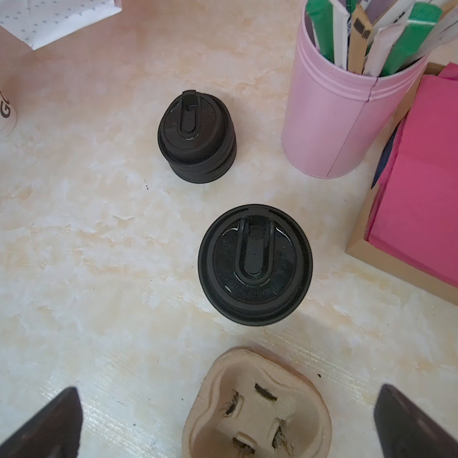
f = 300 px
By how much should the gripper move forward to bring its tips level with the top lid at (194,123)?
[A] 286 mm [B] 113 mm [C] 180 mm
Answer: [A] 286 mm
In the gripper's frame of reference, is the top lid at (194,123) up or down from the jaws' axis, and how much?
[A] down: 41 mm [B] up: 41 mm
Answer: [B] up: 41 mm
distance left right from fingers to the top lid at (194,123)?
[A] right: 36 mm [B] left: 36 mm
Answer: [B] left: 36 mm
